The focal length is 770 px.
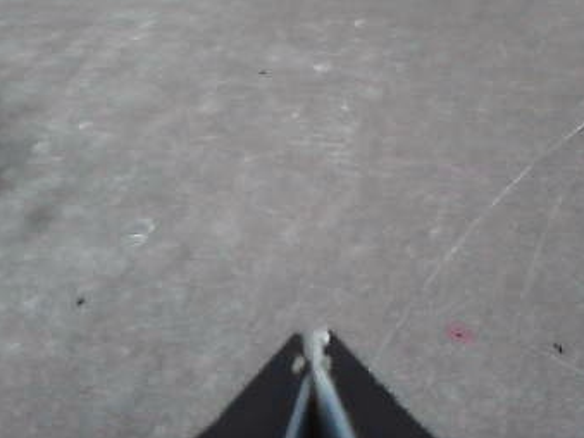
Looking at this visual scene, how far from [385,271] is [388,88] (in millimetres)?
180

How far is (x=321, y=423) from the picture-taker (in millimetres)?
110

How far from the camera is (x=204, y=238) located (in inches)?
14.35

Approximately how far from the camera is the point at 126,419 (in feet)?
0.913

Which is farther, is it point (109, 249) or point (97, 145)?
point (97, 145)

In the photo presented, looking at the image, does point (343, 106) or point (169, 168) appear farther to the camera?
point (343, 106)

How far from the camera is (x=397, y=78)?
49.4 centimetres

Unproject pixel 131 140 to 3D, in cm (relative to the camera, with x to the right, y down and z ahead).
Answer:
(-9.2, -4.5, 44.8)

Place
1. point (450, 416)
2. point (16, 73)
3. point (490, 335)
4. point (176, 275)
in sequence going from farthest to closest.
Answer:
point (16, 73) → point (176, 275) → point (490, 335) → point (450, 416)

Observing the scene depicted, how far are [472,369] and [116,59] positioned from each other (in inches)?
14.35

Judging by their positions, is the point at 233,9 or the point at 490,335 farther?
the point at 233,9

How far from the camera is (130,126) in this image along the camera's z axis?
0.461 metres

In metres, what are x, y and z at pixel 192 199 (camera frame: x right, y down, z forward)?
(-0.050, -0.010, 0.392)

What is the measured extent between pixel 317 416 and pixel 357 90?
0.390 metres

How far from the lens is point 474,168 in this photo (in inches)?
15.69

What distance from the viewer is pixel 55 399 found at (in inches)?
11.35

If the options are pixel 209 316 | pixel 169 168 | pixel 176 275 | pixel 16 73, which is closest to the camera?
pixel 209 316

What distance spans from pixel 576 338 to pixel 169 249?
17.9 cm

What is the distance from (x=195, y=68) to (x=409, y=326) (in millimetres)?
287

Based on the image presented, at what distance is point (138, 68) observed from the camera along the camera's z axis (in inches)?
21.00

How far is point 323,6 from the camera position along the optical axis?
0.612 metres

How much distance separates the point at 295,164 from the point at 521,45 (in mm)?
208

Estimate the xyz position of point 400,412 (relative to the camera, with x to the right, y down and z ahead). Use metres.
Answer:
(0.014, 0.024, 0.097)
